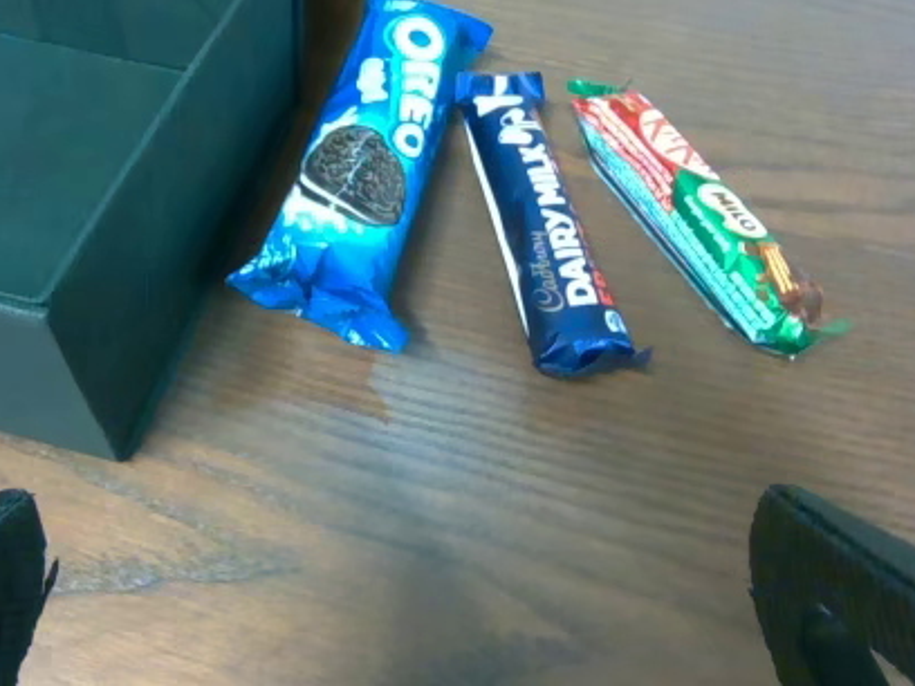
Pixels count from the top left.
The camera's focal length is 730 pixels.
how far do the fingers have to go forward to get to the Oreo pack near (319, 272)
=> Something like 129 mm.
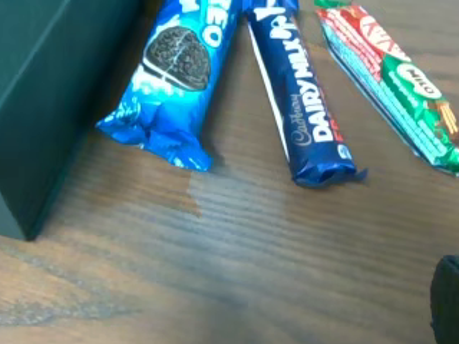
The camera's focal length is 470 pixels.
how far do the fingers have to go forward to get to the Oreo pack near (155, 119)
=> Something like 129 mm.
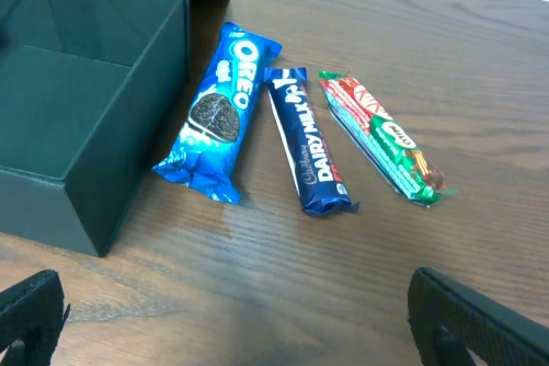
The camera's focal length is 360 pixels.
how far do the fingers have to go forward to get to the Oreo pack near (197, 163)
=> Something like 129 mm.
